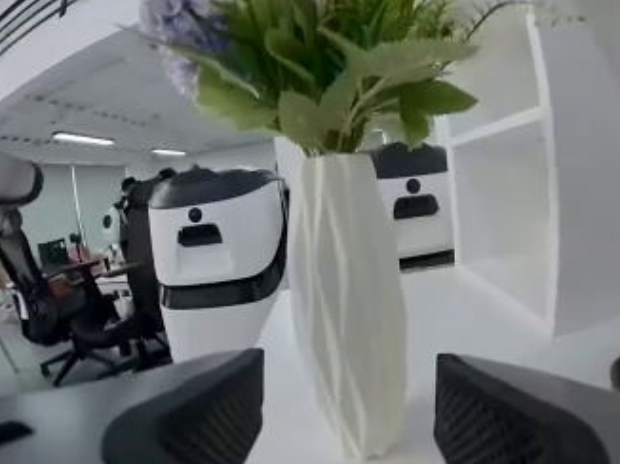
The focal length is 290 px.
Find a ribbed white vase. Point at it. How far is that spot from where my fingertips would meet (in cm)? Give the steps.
Where the fingertips would meet: pixel (334, 357), depth ≈ 10.7 cm
Ribbed white vase: pixel (348, 305), depth ≈ 16.5 cm
Forward = object depth − fingertip depth = 16.5 − 10.7 = 5.8 cm
Right of the fingertips ≈ 0.5 cm
Down from the fingertips ≈ -0.4 cm
Straight-line distance = √(forward² + right² + down²) = √(5.8² + 0.5² + (-0.4)²) = 5.8 cm
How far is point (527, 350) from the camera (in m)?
0.284
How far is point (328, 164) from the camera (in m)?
0.157
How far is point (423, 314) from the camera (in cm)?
41.7
